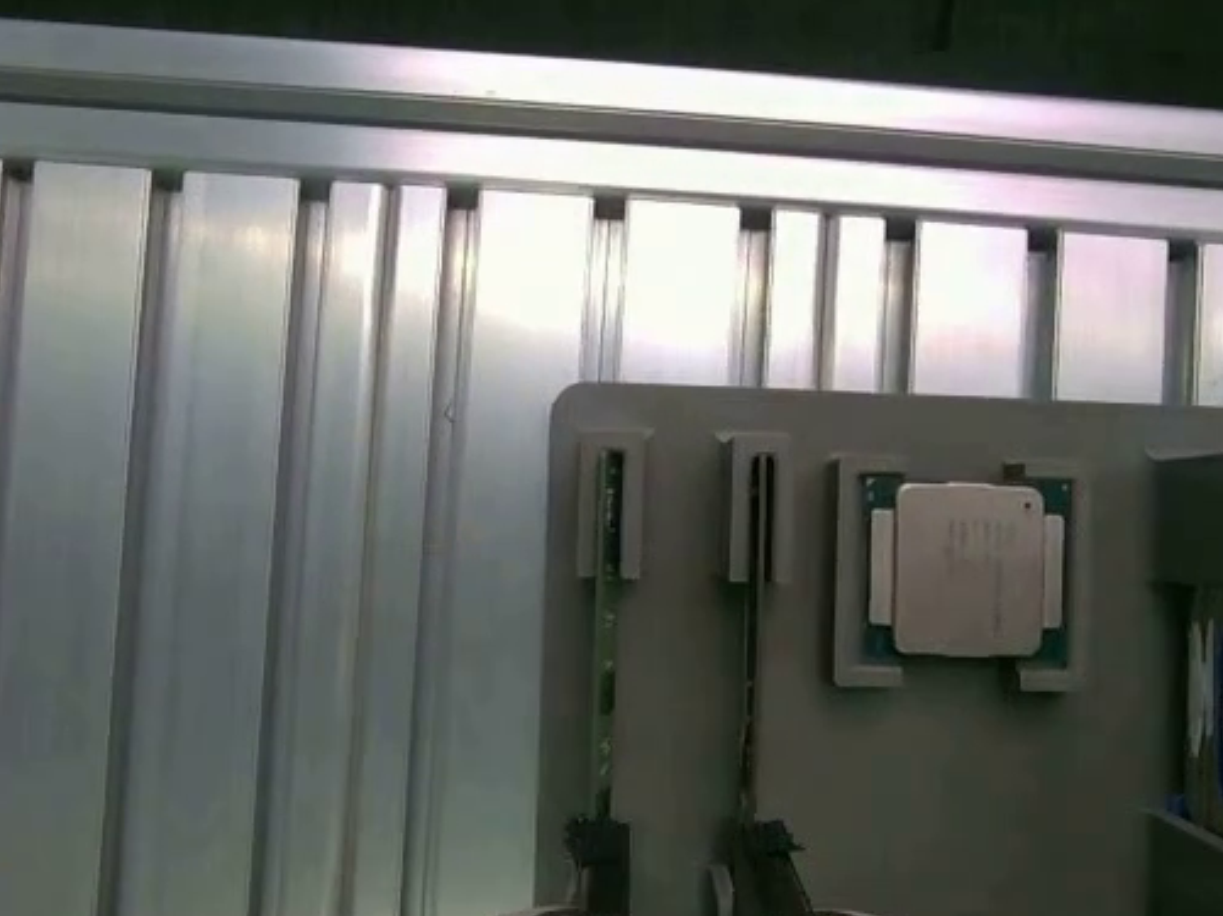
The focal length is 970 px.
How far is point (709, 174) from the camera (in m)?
0.263
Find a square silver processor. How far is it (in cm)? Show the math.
Location: (970, 541)
Opposite edges: (969, 484), (969, 655)
Apparent span = 655 - 484 = 171 px
Physical span: about 4.2 cm
Depth = focal length * physical span / apparent span = 970 * 4.2 / 171 = 23.8 cm
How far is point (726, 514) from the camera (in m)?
0.236
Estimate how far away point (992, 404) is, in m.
0.255
